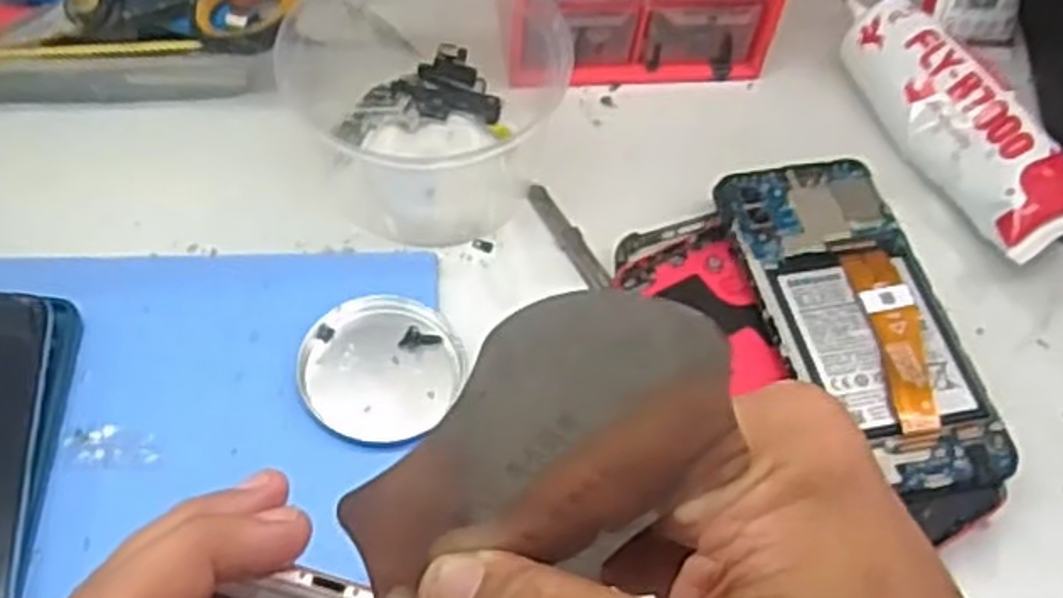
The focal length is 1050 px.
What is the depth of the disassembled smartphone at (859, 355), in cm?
42.2
